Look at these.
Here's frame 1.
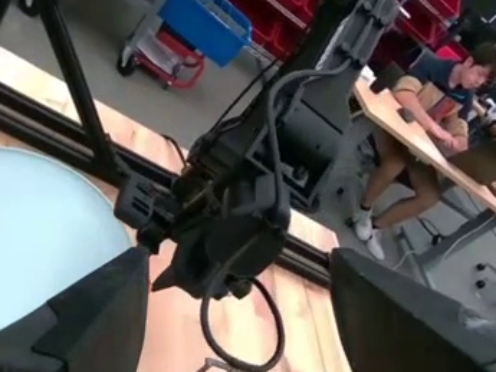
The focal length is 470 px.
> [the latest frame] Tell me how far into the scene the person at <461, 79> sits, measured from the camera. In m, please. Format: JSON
{"answer_m": 2.8}
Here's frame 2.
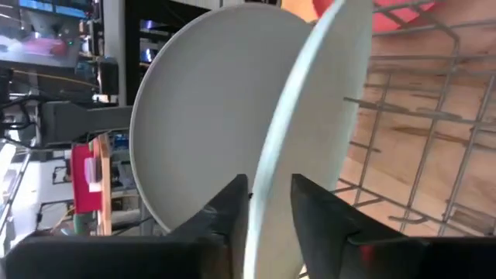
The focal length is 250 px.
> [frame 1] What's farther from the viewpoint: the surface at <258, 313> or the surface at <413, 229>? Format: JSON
{"answer": "surface at <413, 229>"}
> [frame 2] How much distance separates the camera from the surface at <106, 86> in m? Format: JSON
{"answer_m": 0.9}
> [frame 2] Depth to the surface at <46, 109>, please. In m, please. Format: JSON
{"answer_m": 0.4}
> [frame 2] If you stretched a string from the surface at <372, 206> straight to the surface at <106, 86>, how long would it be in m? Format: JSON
{"answer_m": 0.9}
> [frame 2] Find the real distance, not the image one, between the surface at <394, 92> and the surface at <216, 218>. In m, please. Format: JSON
{"answer_m": 0.3}
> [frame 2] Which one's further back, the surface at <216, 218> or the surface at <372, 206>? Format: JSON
{"answer": "surface at <372, 206>"}
